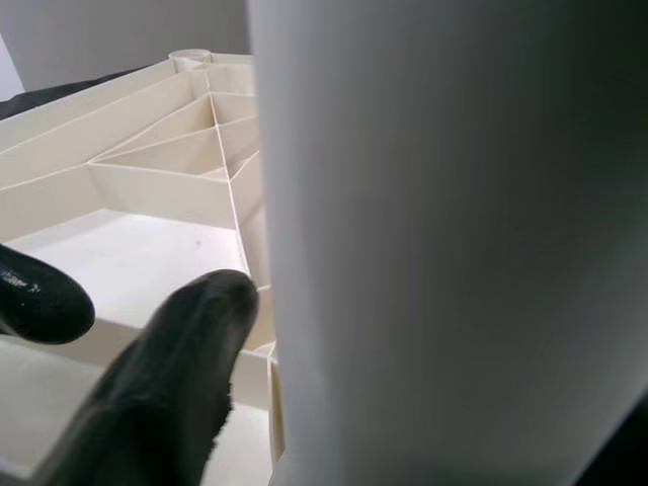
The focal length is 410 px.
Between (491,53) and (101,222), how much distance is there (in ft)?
0.83

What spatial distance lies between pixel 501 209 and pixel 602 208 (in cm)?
1.3

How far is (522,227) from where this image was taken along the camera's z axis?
0.05m

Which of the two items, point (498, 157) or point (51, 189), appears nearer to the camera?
point (498, 157)

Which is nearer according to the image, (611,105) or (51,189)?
(611,105)

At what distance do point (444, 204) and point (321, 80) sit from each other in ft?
0.07

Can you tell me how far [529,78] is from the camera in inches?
1.85

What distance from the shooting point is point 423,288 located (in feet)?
0.18

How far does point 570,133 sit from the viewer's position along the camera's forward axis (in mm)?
49

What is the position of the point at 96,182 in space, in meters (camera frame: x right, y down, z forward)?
(-0.143, -0.035, 0.258)

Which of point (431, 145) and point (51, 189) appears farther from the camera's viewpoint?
point (51, 189)

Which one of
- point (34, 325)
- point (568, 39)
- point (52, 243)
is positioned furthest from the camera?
point (52, 243)

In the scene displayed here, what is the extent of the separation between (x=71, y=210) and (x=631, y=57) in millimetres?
278

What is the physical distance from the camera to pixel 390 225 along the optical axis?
0.168 ft

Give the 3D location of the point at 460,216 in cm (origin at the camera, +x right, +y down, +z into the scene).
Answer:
(1.7, -0.3, 5.0)

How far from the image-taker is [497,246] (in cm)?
5.3

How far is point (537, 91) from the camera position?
0.156 feet

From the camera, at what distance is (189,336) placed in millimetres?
66

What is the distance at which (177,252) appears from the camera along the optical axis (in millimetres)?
229

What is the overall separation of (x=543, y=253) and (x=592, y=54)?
0.02m

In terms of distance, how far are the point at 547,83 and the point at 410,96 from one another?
0.053 ft

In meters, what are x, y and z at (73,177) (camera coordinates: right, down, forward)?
(-0.157, -0.038, 0.259)

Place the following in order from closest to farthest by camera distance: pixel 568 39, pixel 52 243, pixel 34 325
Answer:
pixel 568 39 → pixel 34 325 → pixel 52 243
